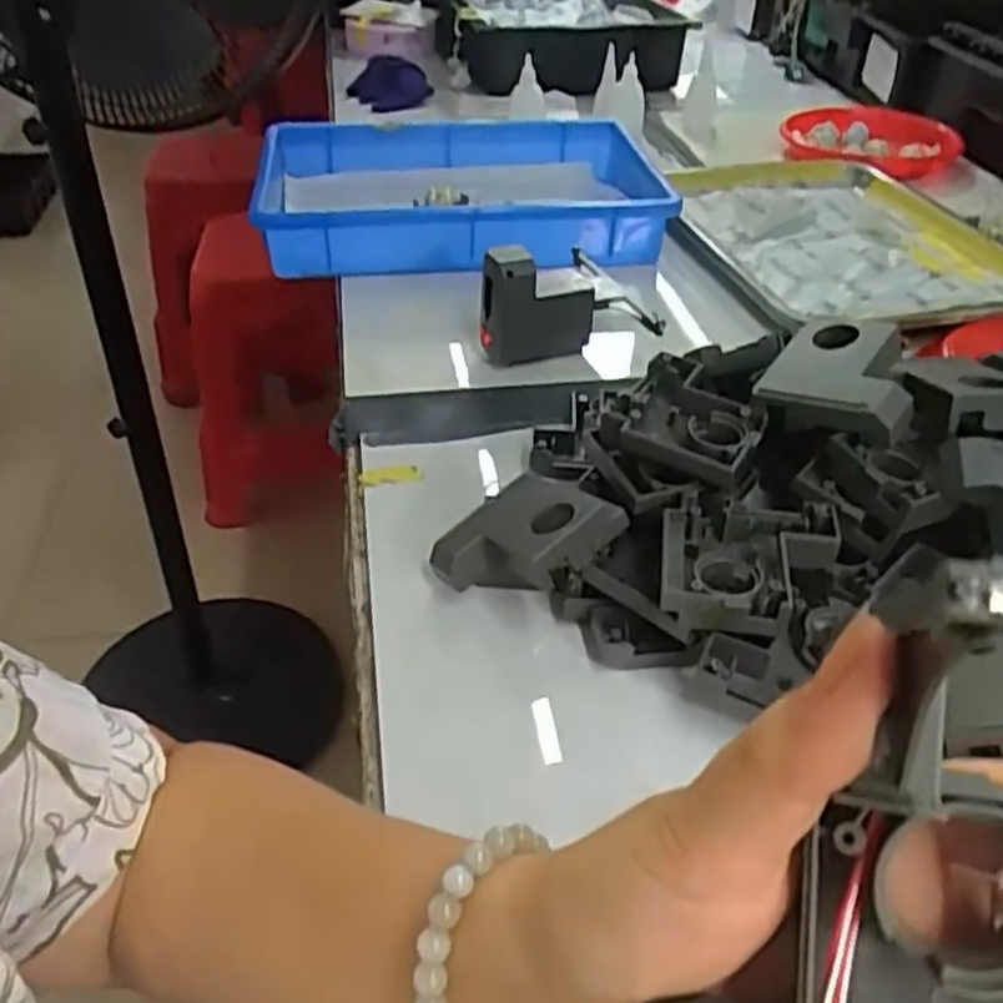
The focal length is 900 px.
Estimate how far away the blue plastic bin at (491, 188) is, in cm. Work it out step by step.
Endpoints: (251, 202), (679, 196)
Real size ≈ 40.4 cm
Size in the image = √((679 − 251)² + (202 − 196)²) = 428 px
Depth = focal length × real size / size in the image = 900 × 40.4 / 428 = 85.0 cm
